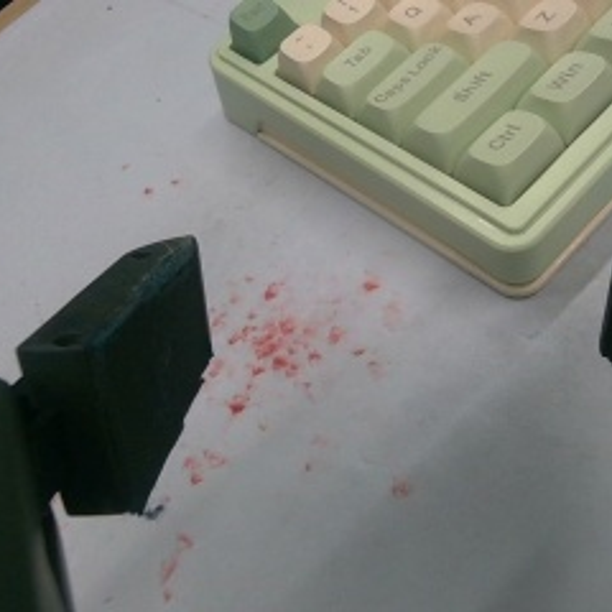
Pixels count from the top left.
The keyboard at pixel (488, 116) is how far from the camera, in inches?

About 5.6 inches from the camera.

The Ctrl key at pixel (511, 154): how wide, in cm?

1.6 centimeters, roughly.

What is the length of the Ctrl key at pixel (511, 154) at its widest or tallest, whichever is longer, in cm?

Approximately 2.3 centimeters.

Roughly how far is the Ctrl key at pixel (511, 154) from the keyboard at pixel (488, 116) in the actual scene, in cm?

Roughly 1.7 centimeters in a straight line.

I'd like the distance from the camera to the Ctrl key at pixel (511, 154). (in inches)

The camera is 5.1 inches from the Ctrl key at pixel (511, 154).

